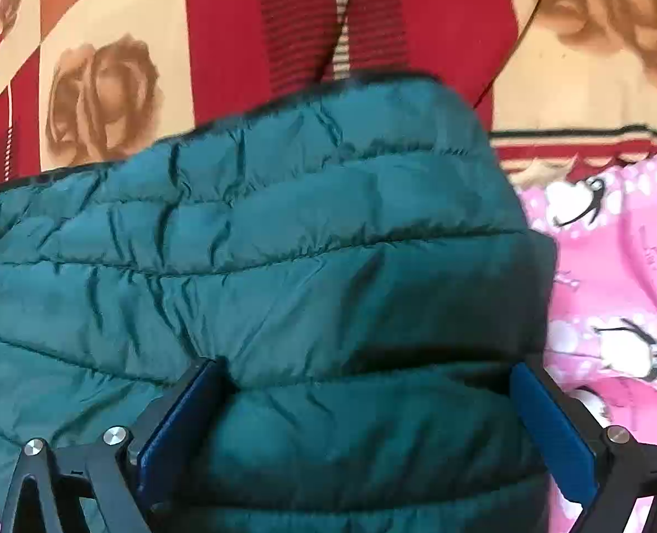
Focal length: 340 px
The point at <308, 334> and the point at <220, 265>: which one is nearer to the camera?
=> point at <308, 334>
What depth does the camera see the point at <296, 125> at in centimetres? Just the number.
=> 15.4
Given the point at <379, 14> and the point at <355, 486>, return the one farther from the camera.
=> point at <379, 14>
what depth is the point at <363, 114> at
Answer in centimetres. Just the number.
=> 14.4
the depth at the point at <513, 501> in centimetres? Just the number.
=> 7.4
